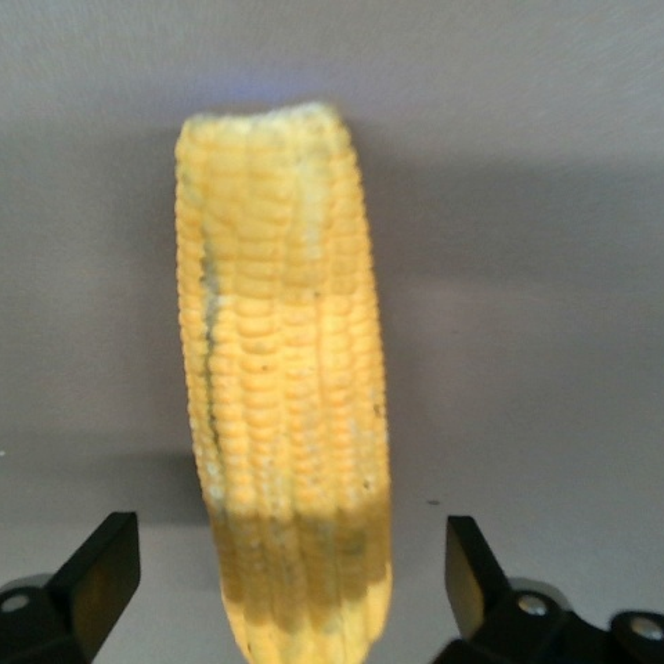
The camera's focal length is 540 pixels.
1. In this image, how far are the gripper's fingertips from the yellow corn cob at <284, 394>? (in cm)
6.3 cm
